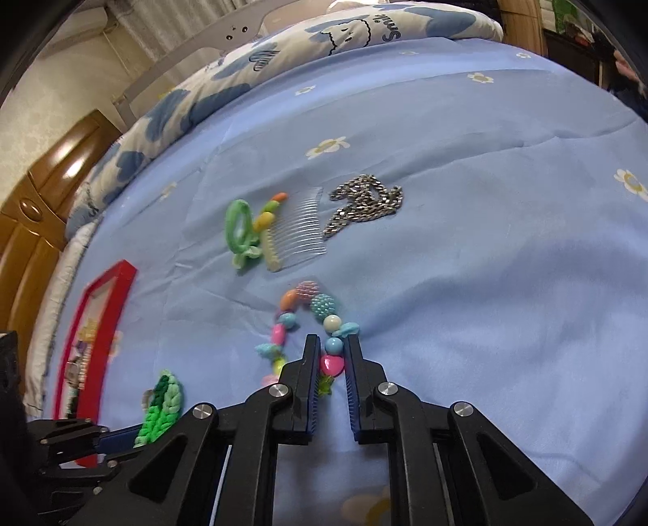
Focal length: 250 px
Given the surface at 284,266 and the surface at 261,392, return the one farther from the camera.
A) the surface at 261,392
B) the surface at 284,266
B) the surface at 284,266

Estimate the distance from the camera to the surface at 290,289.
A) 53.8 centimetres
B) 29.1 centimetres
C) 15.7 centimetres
C) 15.7 centimetres

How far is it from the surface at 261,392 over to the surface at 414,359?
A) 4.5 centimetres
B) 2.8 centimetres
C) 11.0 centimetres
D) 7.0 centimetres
D) 7.0 centimetres

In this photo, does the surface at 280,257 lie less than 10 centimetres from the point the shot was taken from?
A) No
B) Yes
A) No

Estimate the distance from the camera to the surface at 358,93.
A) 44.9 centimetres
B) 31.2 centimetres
B) 31.2 centimetres

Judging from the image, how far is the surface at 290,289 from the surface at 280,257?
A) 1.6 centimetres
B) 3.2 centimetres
B) 3.2 centimetres

